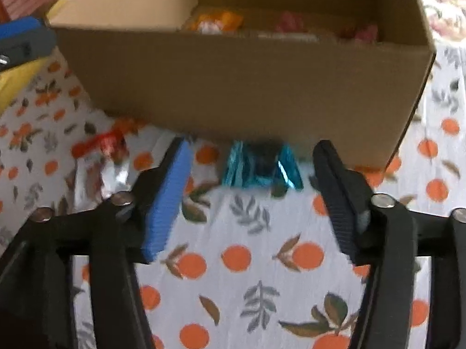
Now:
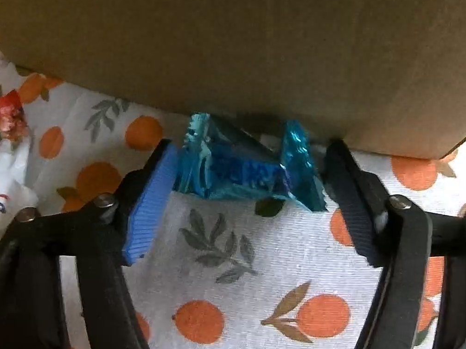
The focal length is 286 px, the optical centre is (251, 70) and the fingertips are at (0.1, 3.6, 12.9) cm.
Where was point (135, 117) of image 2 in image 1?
[201, 146]
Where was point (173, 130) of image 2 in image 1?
[223, 152]
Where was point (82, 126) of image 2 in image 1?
[165, 151]
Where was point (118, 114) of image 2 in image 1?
[190, 144]
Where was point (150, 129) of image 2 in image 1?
[211, 153]
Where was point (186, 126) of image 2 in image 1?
[230, 150]
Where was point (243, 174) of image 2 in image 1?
[264, 171]
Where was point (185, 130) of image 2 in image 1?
[229, 152]
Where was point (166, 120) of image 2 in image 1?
[220, 147]
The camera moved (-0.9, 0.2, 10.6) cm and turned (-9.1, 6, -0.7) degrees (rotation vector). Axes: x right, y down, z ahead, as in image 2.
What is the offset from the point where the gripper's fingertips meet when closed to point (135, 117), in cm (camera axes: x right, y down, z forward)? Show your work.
Match in image 1: (201, 146)
Lens distortion: too large to triangulate
Depth by eye: about 14.0 cm
Right of the camera: about -6.1 cm
Down from the camera: about 2.5 cm
Offset = (right, down, depth) - fingertips = (-6.1, 2.5, 14.0) - (0.1, 3.6, 12.9) = (-6.2, -1.1, 1.1) cm
Between the fingers? no
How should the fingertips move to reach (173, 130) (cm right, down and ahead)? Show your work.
Match in image 1: (223, 152)
Lens distortion: small
Without the rotation = (223, 152) rotated by (9.1, -6, 0.7) degrees = (193, 105)
Parallax in y = 105 - 130 = -25 px
Pixels from centre = 105 - 70 = 35 px
Depth = (focal length * move down - pixels from centre * move ahead) / parallax = (286 * 0.2 - 35 * 10.6) / (-25) = (57.2 - 371) / (-25) = -313.8 / (-25) = 12.6 cm
Right of the camera: about -3.6 cm
Down from the camera: about 2.8 cm
Offset = (right, down, depth) - fingertips = (-3.6, 2.8, 12.6) - (0.1, 3.6, 12.9) = (-3.7, -0.8, -0.3) cm
Between the fingers? maybe
